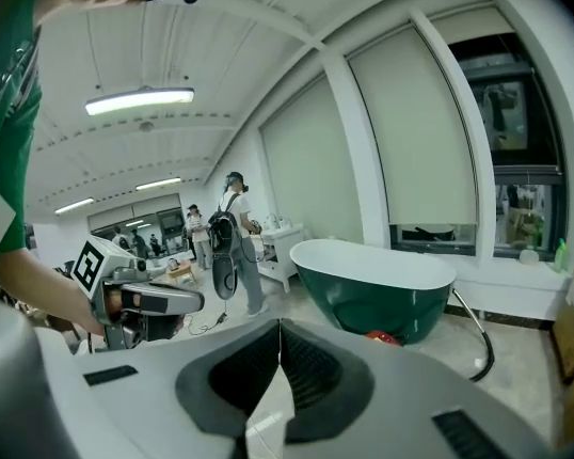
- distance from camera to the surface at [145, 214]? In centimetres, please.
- 401.7 cm
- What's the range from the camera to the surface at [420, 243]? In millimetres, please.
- 1311 mm
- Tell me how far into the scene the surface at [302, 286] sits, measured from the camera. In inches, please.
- 80.7 in
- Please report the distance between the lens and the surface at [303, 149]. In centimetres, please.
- 201.9 cm
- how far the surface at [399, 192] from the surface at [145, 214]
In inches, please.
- 236.5 in
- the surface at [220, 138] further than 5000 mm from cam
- No
